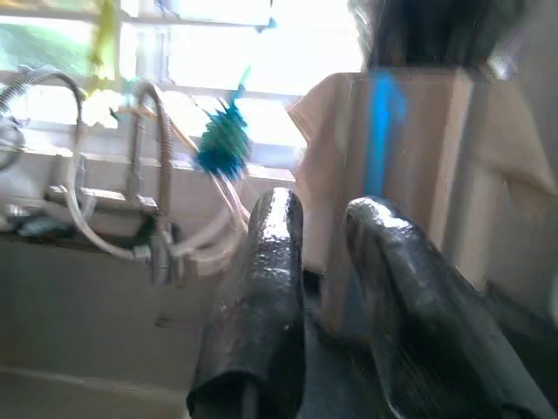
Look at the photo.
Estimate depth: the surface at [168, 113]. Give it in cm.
41.5 centimeters
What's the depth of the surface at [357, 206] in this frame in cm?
9.4 centimeters
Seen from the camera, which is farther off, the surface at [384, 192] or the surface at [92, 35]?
The surface at [92, 35]
